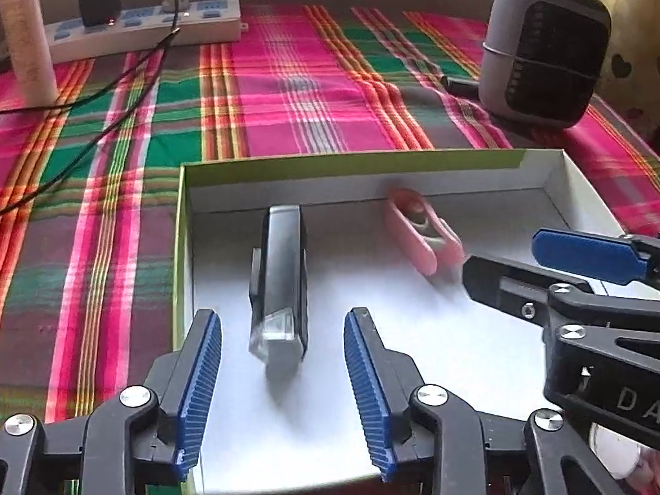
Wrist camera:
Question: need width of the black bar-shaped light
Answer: 2.3 cm

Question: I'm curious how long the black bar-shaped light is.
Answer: 7.8 cm

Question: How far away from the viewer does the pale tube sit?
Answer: 24.1 cm

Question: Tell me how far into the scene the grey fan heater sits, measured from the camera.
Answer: 24.8 cm

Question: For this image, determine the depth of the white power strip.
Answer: 35.4 cm

